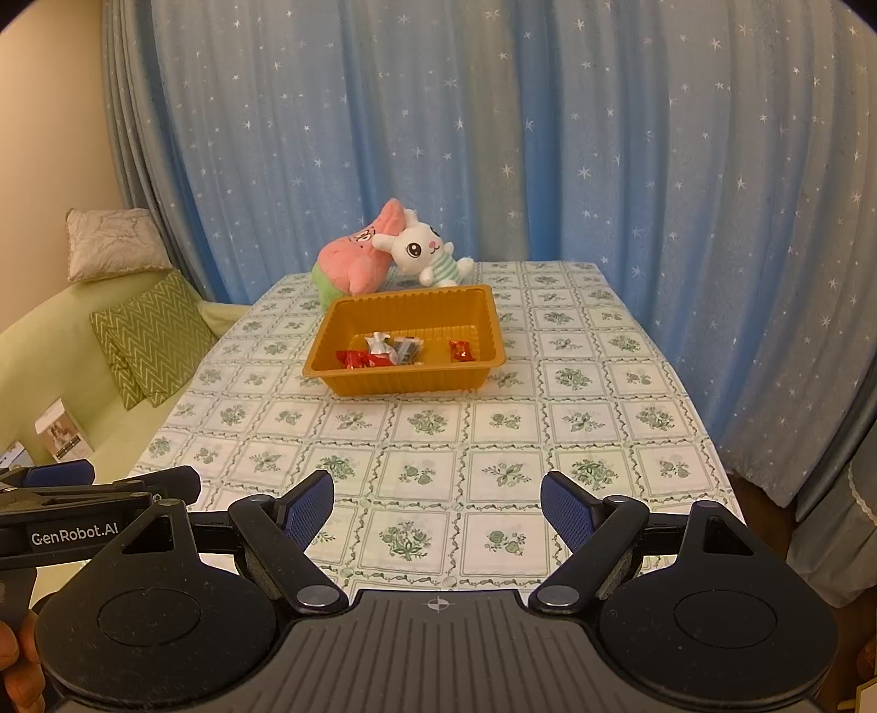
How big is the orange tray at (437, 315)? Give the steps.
True size ≈ 27.0 cm
Edges: (312, 347), (500, 335)
Size in the image = √((500 − 312)² + (347 − 335)²) = 188 px
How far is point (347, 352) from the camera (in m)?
0.615
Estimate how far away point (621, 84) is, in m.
0.644
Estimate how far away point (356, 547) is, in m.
0.383
